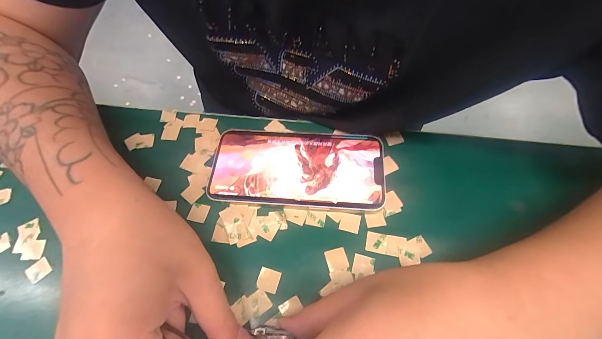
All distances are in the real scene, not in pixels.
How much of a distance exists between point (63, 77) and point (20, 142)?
0.072m

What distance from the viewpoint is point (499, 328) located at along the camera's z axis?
137mm

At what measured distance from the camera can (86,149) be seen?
0.178m

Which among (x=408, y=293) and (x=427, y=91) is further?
(x=427, y=91)

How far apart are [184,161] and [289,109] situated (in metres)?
0.108

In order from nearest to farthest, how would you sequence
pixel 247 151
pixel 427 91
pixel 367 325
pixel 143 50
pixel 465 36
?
pixel 367 325
pixel 465 36
pixel 427 91
pixel 247 151
pixel 143 50

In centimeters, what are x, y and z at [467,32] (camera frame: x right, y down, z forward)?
(10.4, -8.6, 18.3)

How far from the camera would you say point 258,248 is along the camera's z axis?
0.730 feet

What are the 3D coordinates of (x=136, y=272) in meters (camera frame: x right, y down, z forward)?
(-0.077, 0.048, 0.136)

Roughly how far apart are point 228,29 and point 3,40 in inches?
6.50

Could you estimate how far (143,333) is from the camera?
12.5cm

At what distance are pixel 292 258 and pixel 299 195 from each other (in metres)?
0.048

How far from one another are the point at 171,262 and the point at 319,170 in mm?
133

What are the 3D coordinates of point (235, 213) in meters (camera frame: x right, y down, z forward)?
(-0.052, 0.035, 0.234)

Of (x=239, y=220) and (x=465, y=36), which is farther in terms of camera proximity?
(x=239, y=220)

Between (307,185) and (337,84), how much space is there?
8.6cm

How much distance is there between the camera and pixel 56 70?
0.747ft

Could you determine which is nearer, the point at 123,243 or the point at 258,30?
the point at 123,243

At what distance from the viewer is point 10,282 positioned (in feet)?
0.705

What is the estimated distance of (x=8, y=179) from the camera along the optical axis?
10.25 inches

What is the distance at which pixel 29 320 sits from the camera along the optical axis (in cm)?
20.6

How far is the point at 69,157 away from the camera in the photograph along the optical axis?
0.172 metres

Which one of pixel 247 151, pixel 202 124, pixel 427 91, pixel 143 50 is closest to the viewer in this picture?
pixel 427 91
